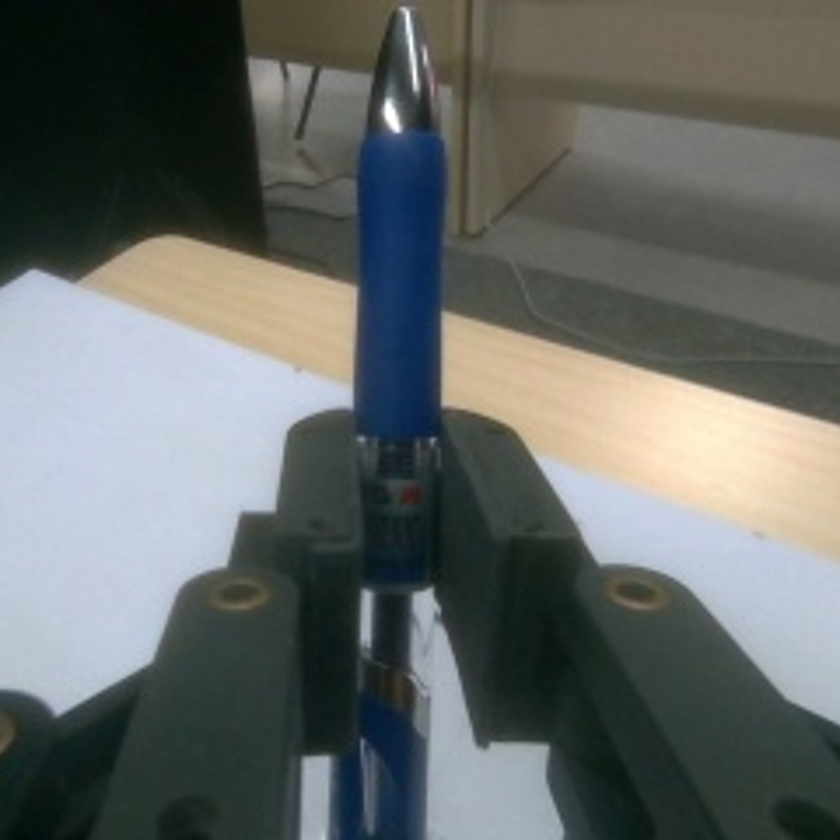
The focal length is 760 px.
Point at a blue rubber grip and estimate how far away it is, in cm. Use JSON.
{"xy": [404, 159], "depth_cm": 8.6}
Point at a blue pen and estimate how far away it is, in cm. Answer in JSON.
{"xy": [376, 796], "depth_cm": 8.9}
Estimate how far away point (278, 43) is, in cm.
172.8
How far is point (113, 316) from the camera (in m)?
0.402
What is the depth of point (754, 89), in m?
1.293
